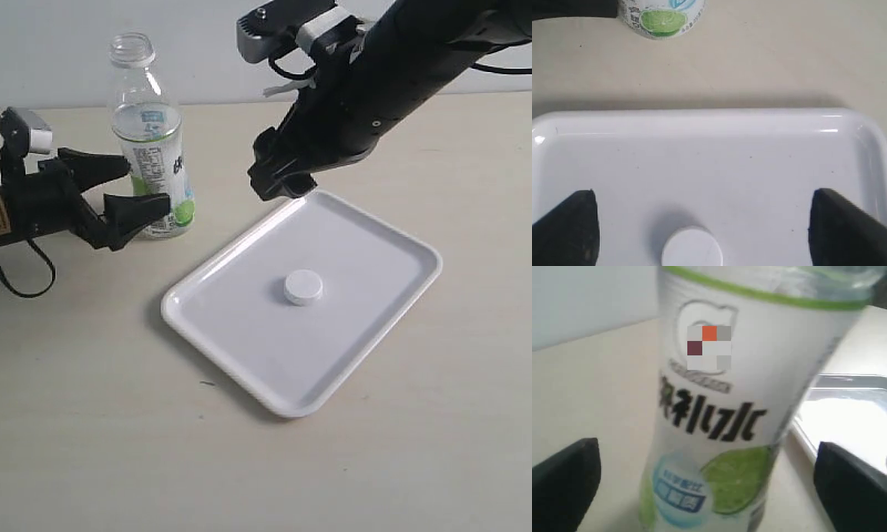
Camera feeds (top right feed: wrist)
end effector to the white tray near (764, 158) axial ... 14 cm
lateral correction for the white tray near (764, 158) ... right 5 cm
